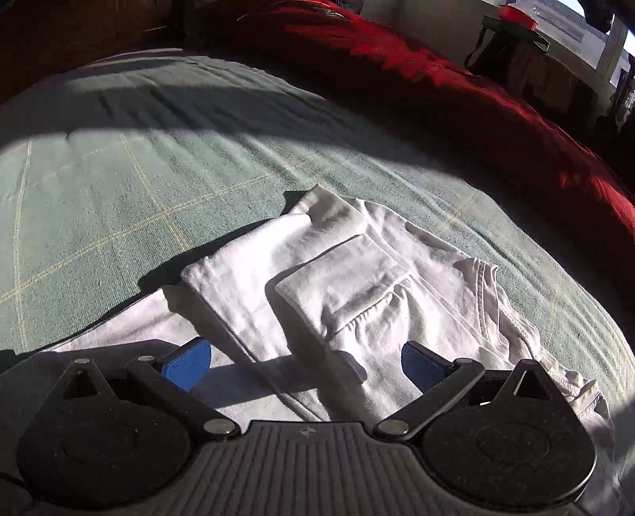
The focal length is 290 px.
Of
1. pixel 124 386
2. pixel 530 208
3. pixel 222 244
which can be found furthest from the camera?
pixel 530 208

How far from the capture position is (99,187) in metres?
0.232

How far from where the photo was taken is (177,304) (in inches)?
6.83

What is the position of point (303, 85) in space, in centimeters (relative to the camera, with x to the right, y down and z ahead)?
(-0.6, -34.9, 47.2)

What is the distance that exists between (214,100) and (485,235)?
0.417 meters

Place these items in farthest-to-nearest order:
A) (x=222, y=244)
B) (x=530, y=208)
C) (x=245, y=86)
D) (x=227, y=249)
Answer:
(x=245, y=86)
(x=530, y=208)
(x=222, y=244)
(x=227, y=249)

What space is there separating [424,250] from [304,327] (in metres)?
0.136

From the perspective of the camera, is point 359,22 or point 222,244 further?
point 359,22

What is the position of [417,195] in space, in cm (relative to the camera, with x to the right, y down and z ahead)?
(12.3, -8.7, 30.5)

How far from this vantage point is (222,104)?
0.373m

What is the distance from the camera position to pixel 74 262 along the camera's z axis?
0.180 metres

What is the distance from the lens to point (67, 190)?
0.729ft

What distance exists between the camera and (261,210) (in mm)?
249

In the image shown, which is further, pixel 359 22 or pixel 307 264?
pixel 359 22

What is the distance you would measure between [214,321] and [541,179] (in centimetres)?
47.9

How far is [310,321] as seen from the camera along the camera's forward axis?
17.7cm

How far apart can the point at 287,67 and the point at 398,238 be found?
1.744 ft

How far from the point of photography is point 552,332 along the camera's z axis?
0.217 m

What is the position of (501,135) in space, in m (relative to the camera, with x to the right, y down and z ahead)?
(0.310, -0.220, 0.358)

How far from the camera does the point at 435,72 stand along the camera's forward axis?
439 mm

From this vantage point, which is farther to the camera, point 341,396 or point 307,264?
point 307,264

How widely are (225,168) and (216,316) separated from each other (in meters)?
0.176

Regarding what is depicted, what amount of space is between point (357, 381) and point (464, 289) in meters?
0.131
